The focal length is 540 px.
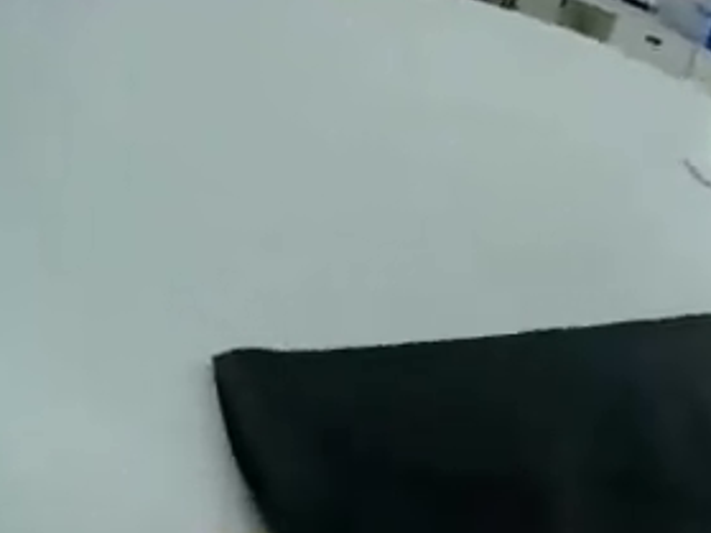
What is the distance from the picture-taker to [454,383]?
178 millimetres

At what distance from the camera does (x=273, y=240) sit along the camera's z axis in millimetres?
227

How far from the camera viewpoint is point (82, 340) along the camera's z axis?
16.7 cm

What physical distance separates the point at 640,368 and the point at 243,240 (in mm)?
175

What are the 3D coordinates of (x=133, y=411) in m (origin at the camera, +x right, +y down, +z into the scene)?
(-0.067, 0.043, 0.149)

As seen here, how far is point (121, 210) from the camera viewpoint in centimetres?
22.9

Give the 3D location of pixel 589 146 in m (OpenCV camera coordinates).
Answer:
(0.190, -0.099, 0.400)

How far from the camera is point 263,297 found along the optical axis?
199mm

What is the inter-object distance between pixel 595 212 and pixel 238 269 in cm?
22.0

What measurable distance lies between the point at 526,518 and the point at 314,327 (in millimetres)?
98

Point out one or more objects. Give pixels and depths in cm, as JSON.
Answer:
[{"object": "dark template", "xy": [554, 450], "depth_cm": 16.1}]

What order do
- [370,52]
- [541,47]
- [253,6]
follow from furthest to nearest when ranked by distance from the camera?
[541,47] → [253,6] → [370,52]

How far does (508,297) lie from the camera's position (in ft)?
0.739

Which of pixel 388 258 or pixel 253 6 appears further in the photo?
pixel 253 6

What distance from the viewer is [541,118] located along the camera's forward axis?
0.425 m

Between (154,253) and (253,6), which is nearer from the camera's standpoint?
(154,253)

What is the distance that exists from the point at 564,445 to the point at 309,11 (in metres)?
0.578

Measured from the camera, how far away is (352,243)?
9.25 inches
